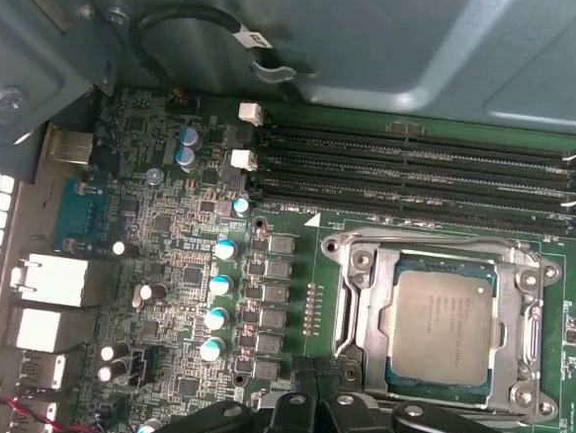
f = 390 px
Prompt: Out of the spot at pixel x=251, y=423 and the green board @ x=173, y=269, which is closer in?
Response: The spot at pixel x=251, y=423

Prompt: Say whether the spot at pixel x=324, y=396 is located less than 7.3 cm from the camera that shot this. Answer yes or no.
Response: No

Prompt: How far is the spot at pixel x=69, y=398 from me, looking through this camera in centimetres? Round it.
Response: 15 cm

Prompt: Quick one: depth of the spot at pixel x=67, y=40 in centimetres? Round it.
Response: 12 cm

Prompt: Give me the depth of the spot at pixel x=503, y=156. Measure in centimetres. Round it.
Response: 17 cm

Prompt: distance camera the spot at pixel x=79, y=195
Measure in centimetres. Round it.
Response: 17 cm

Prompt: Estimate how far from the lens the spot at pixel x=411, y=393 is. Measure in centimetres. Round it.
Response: 16 cm

